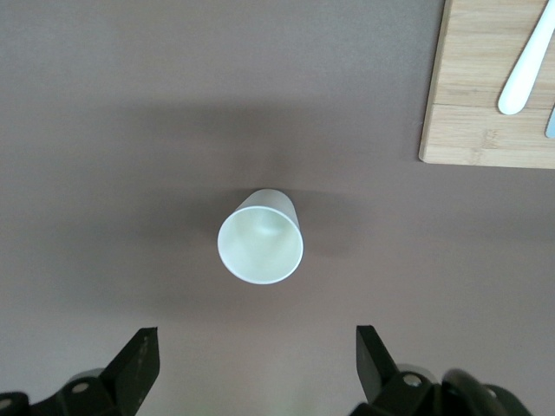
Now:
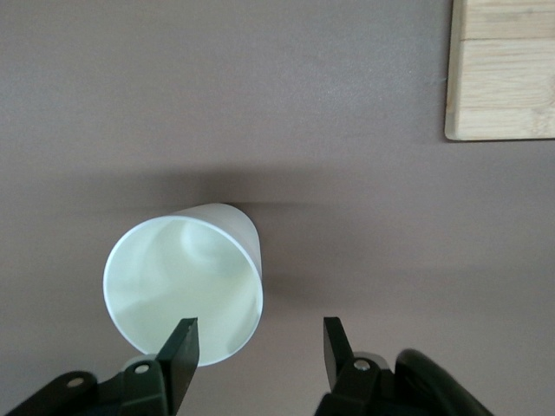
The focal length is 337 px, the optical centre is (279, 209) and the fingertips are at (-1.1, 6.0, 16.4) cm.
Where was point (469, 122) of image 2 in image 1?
[432, 153]
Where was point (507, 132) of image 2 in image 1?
[455, 160]
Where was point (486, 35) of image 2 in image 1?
[447, 102]
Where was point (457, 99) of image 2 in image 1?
[426, 138]
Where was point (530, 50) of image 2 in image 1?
[473, 113]
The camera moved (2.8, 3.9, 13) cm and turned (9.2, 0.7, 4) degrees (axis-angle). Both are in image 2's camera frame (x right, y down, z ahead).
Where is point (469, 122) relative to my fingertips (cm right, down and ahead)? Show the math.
Match in image 1: (432, 153)
Lens distortion: small
Corrected for the turn = (432, 153) rotated by (-9.2, -0.7, -4) degrees = (422, 198)
Parallax in y = 198 - 122 = 76 px
Pixels from centre = 198 - 209 = -11 px
Depth = (focal length · move down - pixels from centre · move ahead) / parallax = (337 · 3.9 - (-11) · 13) / 76 = (1314.3 - (-143)) / 76 = 1457.3 / 76 = 19.2 cm
Right of the camera = (x - centre x) · depth / focal length = (469 - 279) · 19.2 / 337 = 10.8 cm
Down from the camera = (y - centre y) · depth / focal length = (122 - 209) · 19.2 / 337 = -5.0 cm
Offset = (right, down, depth) - fingertips = (10.8, -5.0, 19.2) - (-1.1, 6.0, 16.4) = (11.9, -11.0, 2.8) cm
Between the fingers? no
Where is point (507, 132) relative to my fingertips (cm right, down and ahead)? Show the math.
Match in image 1: (455, 160)
Lens distortion: small
Corrected for the turn = (455, 160) rotated by (-9.2, -0.7, -4) degrees = (446, 203)
Parallax in y = 203 - 132 = 71 px
Pixels from centre = 203 - 209 = -6 px
Depth = (focal length · move down - pixels from centre · move ahead) / parallax = (337 · 3.9 - (-6) · 13) / 71 = (1314.3 - (-78)) / 71 = 1392.3 / 71 = 19.6 cm
Right of the camera ≈ 13.5 cm
Down from the camera ≈ -4.6 cm
Offset = (right, down, depth) - fingertips = (13.5, -4.6, 19.6) - (-1.1, 6.0, 16.4) = (14.6, -10.6, 3.2) cm
Between the fingers? no
